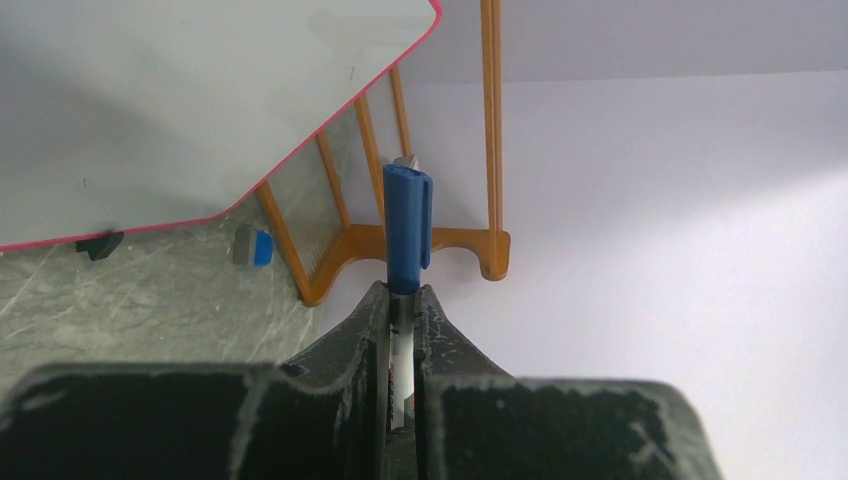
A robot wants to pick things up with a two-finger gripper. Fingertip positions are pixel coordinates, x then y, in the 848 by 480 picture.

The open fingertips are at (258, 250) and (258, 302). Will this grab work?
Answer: No

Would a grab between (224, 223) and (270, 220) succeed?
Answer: No

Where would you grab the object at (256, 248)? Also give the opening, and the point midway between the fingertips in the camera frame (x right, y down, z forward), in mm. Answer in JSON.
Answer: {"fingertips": [[249, 272], [253, 218]], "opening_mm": 67, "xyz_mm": [-213, 3, 536]}

